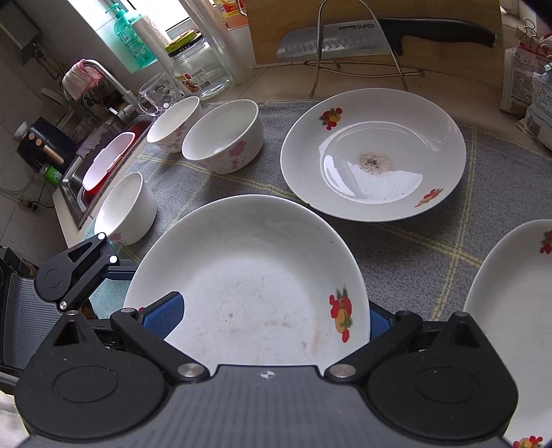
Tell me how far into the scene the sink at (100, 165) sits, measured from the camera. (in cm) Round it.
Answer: about 65 cm
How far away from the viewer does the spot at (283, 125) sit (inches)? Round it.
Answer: about 13 in
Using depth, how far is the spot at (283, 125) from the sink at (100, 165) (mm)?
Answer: about 637 mm
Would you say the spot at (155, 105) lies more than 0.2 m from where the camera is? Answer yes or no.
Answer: yes
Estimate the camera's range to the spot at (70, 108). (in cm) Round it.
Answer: about 106 cm
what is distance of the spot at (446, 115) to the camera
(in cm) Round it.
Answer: about 19 cm
